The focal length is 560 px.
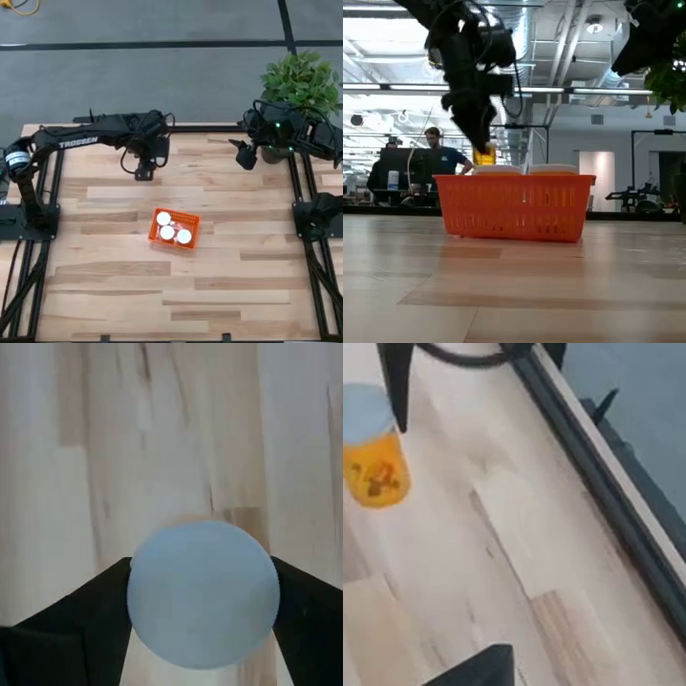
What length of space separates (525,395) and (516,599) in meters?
0.23

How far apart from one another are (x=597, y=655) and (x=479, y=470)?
19.7 cm

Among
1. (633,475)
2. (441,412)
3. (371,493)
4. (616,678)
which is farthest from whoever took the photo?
(633,475)

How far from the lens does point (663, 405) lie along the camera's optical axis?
198.5 centimetres

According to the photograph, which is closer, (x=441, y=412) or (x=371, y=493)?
(x=371, y=493)

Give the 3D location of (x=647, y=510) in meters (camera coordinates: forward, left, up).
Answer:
(0.482, -0.118, 0.004)

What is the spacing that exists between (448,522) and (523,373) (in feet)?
0.66

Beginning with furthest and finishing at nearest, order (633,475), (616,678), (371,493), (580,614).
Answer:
(633,475) → (580,614) → (616,678) → (371,493)

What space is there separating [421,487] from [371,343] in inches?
7.50

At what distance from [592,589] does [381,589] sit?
0.16m

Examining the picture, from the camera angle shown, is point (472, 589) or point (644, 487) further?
point (644, 487)

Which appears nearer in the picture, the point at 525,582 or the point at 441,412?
the point at 525,582

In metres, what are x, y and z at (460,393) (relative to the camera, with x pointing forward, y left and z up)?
(0.562, 0.049, 0.115)

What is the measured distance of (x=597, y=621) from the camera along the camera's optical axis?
42.0 centimetres

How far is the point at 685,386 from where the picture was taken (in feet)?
6.80

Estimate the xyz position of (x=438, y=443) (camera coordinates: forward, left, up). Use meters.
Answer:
(0.518, 0.065, 0.062)

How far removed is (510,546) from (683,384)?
5.969 feet

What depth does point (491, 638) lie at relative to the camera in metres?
0.40

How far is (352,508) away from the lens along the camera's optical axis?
1.522 feet

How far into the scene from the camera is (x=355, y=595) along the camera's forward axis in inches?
16.37

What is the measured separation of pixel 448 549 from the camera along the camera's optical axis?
448 mm

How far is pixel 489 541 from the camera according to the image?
18.03 inches

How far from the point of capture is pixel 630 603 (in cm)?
43.4
